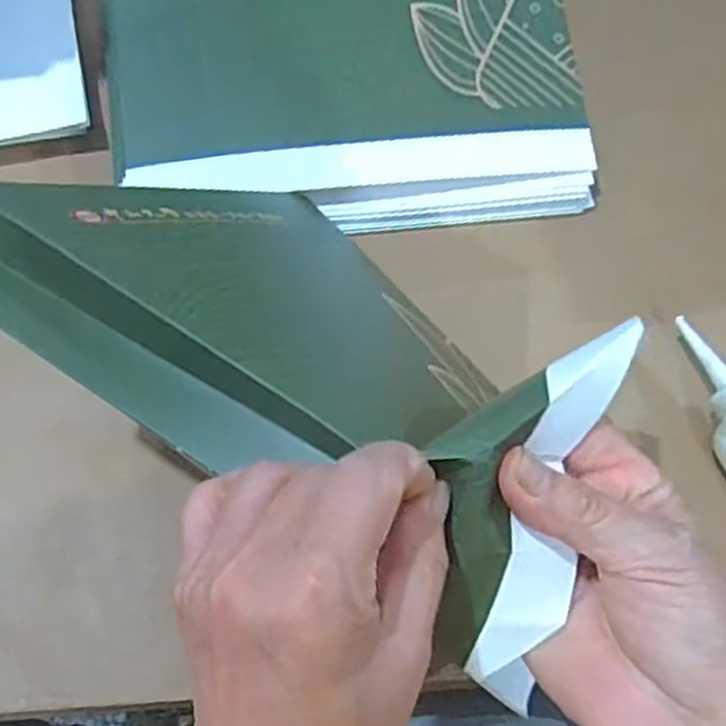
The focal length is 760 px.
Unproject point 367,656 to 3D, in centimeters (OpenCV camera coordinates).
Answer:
(0.1, 8.1, 20.0)

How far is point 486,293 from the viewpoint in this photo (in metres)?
0.550

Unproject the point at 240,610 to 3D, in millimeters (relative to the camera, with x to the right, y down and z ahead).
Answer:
(-32, 66, 192)

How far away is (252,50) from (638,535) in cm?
47.2

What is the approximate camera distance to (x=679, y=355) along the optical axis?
0.553 metres

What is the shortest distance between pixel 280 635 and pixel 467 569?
88mm

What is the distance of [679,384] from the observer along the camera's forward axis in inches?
21.34

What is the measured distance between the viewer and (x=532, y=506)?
0.251 metres

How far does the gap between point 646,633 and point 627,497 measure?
2.06 inches

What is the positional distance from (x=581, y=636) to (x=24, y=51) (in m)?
0.567

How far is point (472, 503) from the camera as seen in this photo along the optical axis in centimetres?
24.9

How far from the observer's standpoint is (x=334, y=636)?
0.189 metres

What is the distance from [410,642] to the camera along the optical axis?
0.703 ft

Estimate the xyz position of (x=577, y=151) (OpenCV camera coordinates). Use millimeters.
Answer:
(144, -139, 595)

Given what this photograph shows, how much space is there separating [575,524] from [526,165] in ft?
1.264

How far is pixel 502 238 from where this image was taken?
559 millimetres

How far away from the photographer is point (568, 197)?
0.585 m
